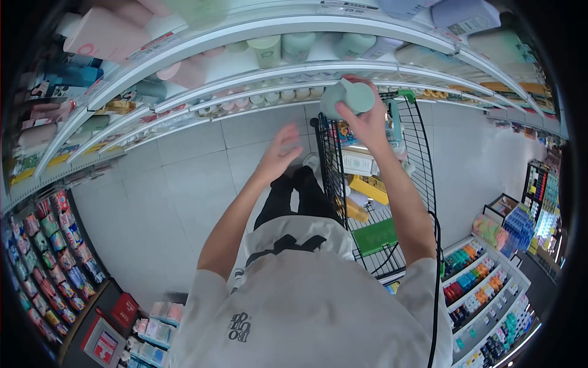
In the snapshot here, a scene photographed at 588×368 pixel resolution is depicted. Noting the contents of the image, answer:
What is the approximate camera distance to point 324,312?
8.72 inches

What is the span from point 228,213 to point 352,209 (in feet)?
2.179

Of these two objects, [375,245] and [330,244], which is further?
[375,245]

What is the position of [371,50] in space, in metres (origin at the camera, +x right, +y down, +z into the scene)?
(0.239, -0.386, 0.379)

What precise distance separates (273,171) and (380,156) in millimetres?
214

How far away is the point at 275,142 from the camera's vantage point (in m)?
0.415

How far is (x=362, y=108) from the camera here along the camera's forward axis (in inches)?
10.39

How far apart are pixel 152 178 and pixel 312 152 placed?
55.31 inches

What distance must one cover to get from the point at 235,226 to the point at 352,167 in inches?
20.13

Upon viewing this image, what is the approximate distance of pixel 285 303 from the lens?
0.255 m

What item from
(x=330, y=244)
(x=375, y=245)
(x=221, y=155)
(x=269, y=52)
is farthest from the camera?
(x=221, y=155)

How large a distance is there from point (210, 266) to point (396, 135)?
0.759 metres

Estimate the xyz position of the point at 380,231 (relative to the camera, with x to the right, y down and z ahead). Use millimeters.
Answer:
(475, 216, 854)

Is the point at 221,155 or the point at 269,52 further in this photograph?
the point at 221,155

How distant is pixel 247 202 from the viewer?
0.388 meters

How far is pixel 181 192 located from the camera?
1432 mm

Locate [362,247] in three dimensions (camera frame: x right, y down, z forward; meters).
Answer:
(0.364, 0.280, 0.819)

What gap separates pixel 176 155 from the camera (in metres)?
1.310

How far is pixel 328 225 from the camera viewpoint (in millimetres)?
567

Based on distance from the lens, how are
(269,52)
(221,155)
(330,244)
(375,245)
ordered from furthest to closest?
(221,155) > (375,245) > (330,244) > (269,52)

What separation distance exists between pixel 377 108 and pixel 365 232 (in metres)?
0.743

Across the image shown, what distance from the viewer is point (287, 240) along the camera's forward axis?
49.9 centimetres
